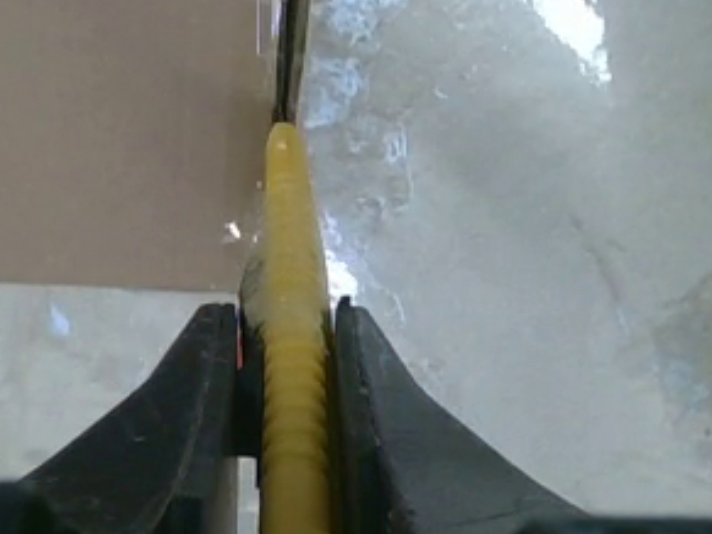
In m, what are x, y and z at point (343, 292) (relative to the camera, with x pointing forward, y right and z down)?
(0.283, -0.004, 0.007)

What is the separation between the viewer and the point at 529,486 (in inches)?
3.32

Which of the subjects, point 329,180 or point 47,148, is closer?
point 47,148

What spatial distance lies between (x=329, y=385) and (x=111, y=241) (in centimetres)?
9.4

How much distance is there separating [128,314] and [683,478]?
0.189 meters

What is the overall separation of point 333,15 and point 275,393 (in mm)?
153

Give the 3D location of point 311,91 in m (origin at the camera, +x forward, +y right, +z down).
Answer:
(0.256, -0.012, -0.047)

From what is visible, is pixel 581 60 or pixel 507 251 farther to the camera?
pixel 507 251

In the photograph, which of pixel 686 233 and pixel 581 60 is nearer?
pixel 581 60

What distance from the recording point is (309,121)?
0.259m

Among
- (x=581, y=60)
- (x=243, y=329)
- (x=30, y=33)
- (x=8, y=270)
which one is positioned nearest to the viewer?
(x=243, y=329)

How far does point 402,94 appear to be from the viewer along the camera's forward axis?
25.9cm

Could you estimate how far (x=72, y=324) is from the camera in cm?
27.9

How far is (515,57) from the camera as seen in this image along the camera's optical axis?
25.7 cm

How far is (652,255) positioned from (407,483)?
22.3 cm

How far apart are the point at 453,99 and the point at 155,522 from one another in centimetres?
20.7

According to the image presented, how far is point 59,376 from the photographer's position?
0.940 ft

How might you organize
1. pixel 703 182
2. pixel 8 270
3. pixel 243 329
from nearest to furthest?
pixel 243 329, pixel 8 270, pixel 703 182

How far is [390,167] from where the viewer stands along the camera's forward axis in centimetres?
26.8

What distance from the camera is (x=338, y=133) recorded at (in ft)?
0.859

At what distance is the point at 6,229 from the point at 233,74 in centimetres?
5.8

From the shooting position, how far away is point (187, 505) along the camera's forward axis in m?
0.076

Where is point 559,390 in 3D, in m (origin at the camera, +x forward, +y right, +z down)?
(0.307, 0.063, 0.038)
